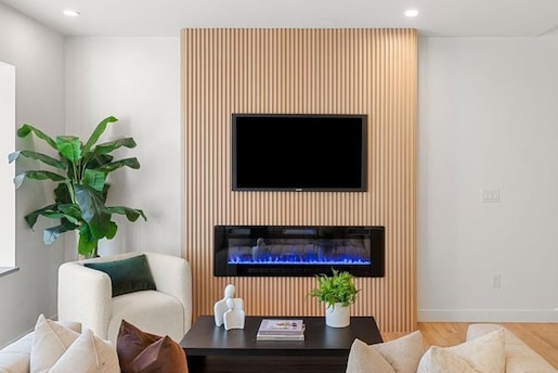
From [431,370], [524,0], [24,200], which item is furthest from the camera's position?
[24,200]

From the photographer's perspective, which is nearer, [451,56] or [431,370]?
[431,370]

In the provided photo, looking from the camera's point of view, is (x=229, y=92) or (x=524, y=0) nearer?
(x=524, y=0)

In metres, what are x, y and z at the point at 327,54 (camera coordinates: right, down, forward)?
(0.43, -1.15, 4.04)

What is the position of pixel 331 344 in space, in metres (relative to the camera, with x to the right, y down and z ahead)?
(0.30, 0.91, 2.75)

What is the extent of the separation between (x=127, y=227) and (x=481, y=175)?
10.8ft

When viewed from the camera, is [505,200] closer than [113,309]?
No

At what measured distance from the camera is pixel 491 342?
5.09 feet

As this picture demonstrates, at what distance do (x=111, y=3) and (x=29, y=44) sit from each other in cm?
88

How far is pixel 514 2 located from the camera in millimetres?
3313

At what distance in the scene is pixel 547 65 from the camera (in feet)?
13.6

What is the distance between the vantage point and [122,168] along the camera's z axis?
444cm

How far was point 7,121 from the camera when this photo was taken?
376 centimetres

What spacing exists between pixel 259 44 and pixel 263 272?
6.50ft

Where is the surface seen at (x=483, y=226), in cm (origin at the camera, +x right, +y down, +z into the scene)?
(187, 36, 422)

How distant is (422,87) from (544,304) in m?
2.27

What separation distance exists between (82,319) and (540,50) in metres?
4.38

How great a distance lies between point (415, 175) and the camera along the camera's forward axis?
13.3ft

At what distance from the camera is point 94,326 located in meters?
3.31

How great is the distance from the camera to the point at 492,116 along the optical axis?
13.7 ft

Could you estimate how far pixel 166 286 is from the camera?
12.5ft

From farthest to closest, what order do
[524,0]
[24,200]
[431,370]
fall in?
[24,200] → [524,0] → [431,370]

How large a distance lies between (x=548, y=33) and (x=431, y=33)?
1097 millimetres
